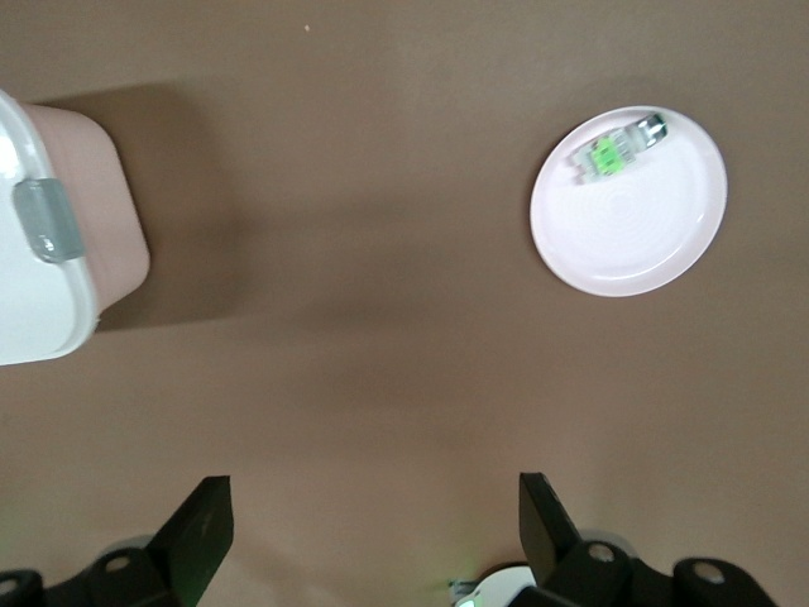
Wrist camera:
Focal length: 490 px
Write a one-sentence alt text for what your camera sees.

A small clear and green object rests on a white plate on a brown surface, with a pink container at the left and black gripper fingers at the bottom.

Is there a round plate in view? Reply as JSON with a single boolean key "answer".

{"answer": true}

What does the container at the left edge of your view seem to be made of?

Plastic

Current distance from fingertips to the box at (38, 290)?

Roughly 395 millimeters

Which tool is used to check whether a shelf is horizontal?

A spirit level

